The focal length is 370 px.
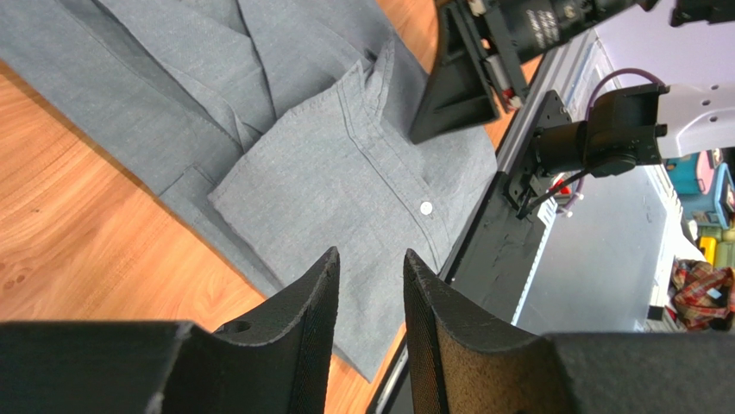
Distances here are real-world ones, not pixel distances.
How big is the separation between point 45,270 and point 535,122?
0.528 metres

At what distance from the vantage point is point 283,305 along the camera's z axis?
0.089 m

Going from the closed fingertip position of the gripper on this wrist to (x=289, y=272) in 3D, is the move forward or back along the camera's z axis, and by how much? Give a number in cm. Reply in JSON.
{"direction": "forward", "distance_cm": 14.5}

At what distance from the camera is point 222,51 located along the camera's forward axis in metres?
0.273

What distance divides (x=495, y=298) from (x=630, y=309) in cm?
40.2

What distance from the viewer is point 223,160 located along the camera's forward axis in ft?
0.888

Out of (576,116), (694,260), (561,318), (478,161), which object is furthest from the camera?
(694,260)

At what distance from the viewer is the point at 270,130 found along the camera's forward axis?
277 millimetres

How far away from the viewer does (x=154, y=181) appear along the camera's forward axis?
24.4 centimetres

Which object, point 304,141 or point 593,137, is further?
point 593,137

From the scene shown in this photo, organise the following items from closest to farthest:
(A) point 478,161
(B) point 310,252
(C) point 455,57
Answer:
(C) point 455,57, (B) point 310,252, (A) point 478,161

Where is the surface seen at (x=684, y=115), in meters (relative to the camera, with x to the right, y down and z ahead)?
(0.308, -0.095, 0.365)

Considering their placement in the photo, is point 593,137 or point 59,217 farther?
point 593,137

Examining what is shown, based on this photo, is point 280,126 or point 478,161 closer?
point 280,126

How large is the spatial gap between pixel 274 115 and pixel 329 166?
0.059 metres

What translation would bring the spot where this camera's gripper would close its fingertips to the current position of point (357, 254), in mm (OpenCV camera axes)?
(-13, 21, 184)

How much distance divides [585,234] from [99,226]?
24.31 inches

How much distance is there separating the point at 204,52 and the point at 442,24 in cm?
17.1

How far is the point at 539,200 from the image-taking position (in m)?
0.487

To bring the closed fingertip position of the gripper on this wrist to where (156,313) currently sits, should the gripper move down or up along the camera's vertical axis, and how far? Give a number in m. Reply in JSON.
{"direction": "down", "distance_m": 0.049}

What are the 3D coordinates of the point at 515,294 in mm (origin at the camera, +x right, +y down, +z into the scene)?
(178, 105, 465)

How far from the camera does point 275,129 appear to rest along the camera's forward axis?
27.7 cm

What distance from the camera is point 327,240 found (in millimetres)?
316

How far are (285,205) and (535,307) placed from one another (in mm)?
369

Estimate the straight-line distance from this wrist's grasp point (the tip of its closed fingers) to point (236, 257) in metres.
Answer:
0.160

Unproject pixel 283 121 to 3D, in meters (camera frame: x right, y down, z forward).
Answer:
(-0.068, -0.067, 0.279)

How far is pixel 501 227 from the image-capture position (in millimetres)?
460
